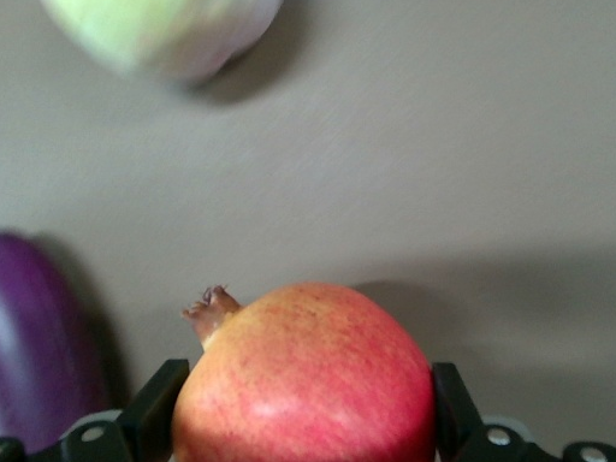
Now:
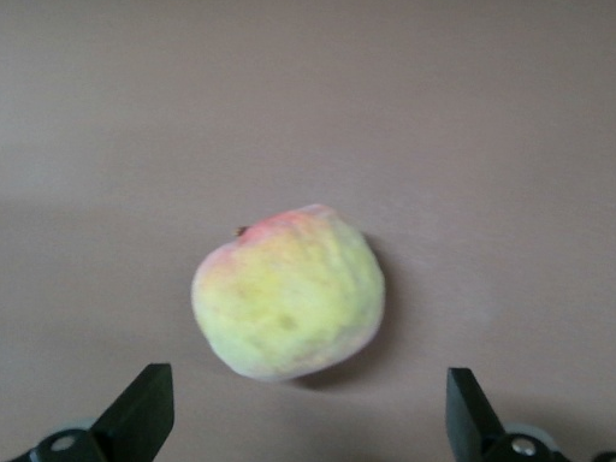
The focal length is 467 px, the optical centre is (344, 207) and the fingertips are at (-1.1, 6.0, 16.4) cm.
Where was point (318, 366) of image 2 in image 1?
[217, 26]
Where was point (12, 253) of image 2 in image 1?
out of view
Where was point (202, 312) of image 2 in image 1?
out of view
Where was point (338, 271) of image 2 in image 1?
out of view
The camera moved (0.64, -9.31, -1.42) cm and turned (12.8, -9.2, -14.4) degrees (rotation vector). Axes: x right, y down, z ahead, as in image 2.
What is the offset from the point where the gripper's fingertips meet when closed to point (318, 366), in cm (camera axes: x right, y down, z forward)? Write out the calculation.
In image 1: (217, 26)
Lens distortion: small
Without the rotation = (217, 26) rotated by (-12.8, 9.2, 14.4) degrees = (332, 126)
Shift in y = 126 − 366 = -240 px
Pixels from centre = 126 − 207 = -81 px
Depth = (focal length × move down − pixels from centre × move ahead) ÷ shift = (467 × (-9.31) − (-81) × (-1.42)) ÷ (-240) = (-4347.77 − 115.02) ÷ (-240) = -4462.79 ÷ (-240) = 18.6 cm
Right of the camera = (x − centre x) × depth ÷ focal length = (318 − 344) × 18.6 ÷ 467 = -1.0 cm
Down from the camera = (y − centre y) × depth ÷ focal length = (366 − 207) × 18.6 ÷ 467 = 6.3 cm
From the fingertips = (right, down, depth) − fingertips = (-1.0, 6.3, 18.6) − (-1.1, 6.0, 16.4) = (0.1, 0.3, 2.2) cm
Is that point where the fingertips would close? no
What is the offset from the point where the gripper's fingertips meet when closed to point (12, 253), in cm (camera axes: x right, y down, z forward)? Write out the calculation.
In image 1: out of view, so can't triangulate
Estimated depth ≈ 30.8 cm
Right of the camera ≈ -22.2 cm
Down from the camera ≈ 3.1 cm
From the fingertips = (right, down, depth) − fingertips = (-22.2, 3.1, 30.8) − (-1.1, 6.0, 16.4) = (-21.1, -2.9, 14.4) cm
Is that point where the fingertips would close? no
